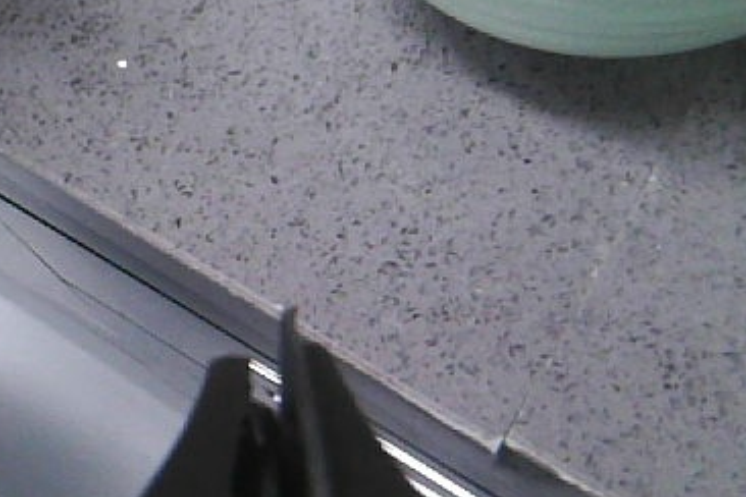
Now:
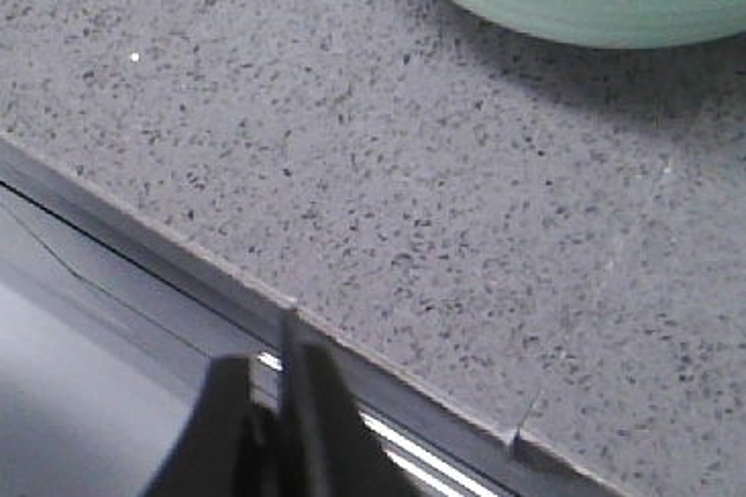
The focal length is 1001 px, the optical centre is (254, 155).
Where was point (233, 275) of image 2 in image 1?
[220, 283]
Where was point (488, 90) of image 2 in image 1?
[475, 98]
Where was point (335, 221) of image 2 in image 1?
[322, 228]
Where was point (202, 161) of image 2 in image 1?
[189, 169]
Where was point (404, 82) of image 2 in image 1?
[391, 90]
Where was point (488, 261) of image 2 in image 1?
[474, 269]
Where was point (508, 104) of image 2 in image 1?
[495, 112]
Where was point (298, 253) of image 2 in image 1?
[285, 261]
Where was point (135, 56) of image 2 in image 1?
[123, 63]
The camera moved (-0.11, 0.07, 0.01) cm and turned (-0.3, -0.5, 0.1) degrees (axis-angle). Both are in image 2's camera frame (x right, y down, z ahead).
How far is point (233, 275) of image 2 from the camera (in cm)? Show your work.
Match in image 1: (220, 283)
Lens distortion: small
With the camera's turn undone = (220, 283) rotated by (0.3, 0.5, -0.1) degrees = (229, 278)
Parallax in x = 229 - 233 = -4 px, too small to triangulate
Depth by eye ≈ 31.5 cm
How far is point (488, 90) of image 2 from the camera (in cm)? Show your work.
Match in image 1: (475, 98)
Lens distortion: small
With the camera's turn undone = (475, 98) rotated by (0.3, 0.5, -0.1) degrees = (484, 92)
Parallax in x = 484 - 488 = -4 px, too small to triangulate
Depth by eye ≈ 32.6 cm
